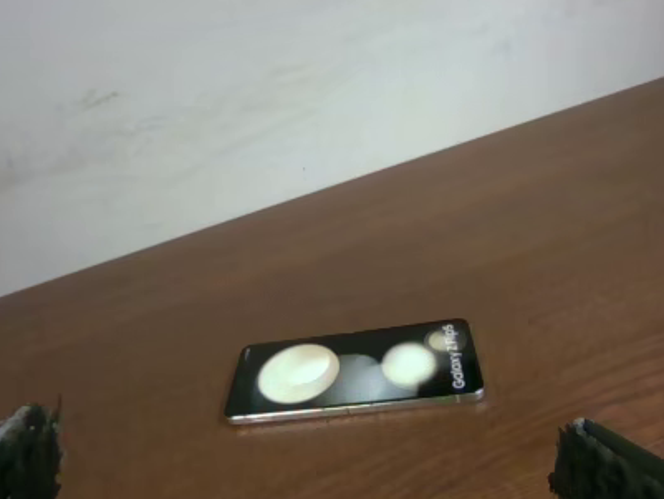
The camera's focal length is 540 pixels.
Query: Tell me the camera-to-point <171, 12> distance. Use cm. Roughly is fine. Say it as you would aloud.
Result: Fifty-two centimetres.
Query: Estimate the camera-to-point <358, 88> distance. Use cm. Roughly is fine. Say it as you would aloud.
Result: Sixty-one centimetres.
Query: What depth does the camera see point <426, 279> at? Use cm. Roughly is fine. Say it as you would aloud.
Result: Forty-four centimetres.
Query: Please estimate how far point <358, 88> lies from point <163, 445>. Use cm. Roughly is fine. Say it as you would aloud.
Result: Forty-three centimetres.
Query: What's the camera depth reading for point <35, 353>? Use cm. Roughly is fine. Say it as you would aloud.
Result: Forty-eight centimetres.
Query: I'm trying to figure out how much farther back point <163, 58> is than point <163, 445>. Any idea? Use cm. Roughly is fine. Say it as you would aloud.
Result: Nineteen centimetres.
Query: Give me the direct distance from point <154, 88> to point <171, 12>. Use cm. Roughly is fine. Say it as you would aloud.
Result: Eight centimetres.
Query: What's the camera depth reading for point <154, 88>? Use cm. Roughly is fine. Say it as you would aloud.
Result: Fifty-five centimetres.
